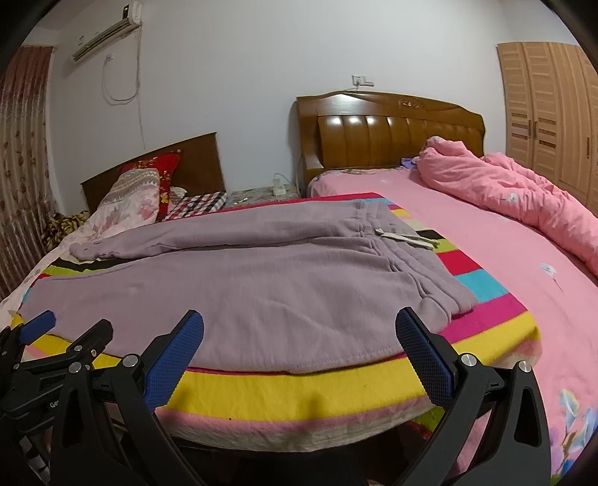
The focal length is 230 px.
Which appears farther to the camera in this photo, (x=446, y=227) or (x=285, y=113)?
(x=285, y=113)

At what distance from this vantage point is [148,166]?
1.294 meters

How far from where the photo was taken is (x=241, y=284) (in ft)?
0.950

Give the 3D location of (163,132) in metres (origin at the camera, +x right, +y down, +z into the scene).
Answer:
(-1.041, -0.886, 1.374)

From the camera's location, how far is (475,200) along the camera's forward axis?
730 millimetres

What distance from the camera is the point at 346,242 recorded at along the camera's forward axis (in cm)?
34.8

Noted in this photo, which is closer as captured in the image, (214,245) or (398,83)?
(214,245)

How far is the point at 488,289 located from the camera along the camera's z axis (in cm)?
22.8

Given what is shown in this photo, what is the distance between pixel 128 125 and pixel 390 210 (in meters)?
1.987

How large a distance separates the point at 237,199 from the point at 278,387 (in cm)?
143.3

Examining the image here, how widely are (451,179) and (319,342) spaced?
1.025m

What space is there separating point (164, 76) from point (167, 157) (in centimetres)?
70.7

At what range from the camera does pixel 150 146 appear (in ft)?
4.599

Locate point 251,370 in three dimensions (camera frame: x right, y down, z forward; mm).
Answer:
(-42, 106, 178)

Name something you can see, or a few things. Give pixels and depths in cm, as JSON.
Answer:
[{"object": "lilac sweatpants", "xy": [239, 284], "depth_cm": 28.8}, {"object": "drawstring", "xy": [406, 237], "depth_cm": 34.5}, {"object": "striped blanket", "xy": [299, 393], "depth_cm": 15.9}]

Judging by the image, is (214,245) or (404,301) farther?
(214,245)

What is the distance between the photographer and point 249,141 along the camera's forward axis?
1.518 m

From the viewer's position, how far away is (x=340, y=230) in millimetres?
367
